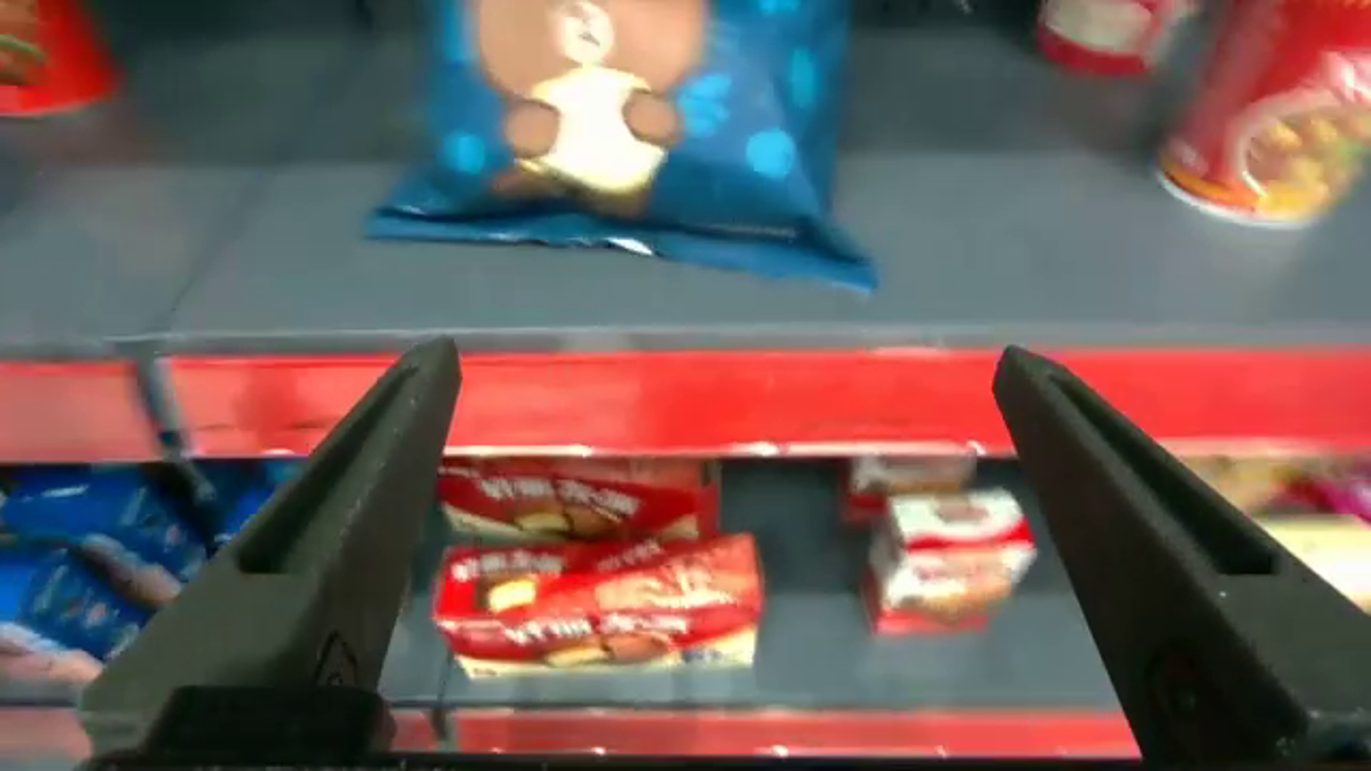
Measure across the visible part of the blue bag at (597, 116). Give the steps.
Actual size ≈ 15.5 cm
Opposite edges: (433, 99), (835, 143)
Size in pixels = √((835 − 433)² + (143 − 99)²) = 404 px
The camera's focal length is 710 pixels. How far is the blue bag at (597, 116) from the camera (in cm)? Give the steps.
Distance from the camera = focal length × actual size ÷ size in pixels = 710 × 15.5 ÷ 404 = 27.2 cm
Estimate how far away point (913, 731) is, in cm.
57.5
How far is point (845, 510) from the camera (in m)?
0.67
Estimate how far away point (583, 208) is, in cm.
27.7
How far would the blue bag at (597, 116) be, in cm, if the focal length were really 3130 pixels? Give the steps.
Distance from the camera = focal length × actual size ÷ size in pixels = 3130 × 15.5 ÷ 404 = 120.1 cm
